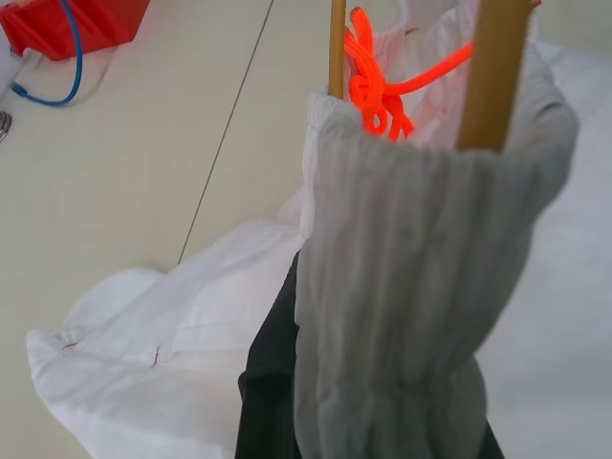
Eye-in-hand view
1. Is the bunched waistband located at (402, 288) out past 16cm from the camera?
no
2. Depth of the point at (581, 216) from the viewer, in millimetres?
roughly 175mm
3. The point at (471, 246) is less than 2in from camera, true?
no
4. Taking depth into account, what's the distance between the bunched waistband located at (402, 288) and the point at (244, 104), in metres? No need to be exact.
roughly 0.28m
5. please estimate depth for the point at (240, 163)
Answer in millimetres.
roughly 285mm
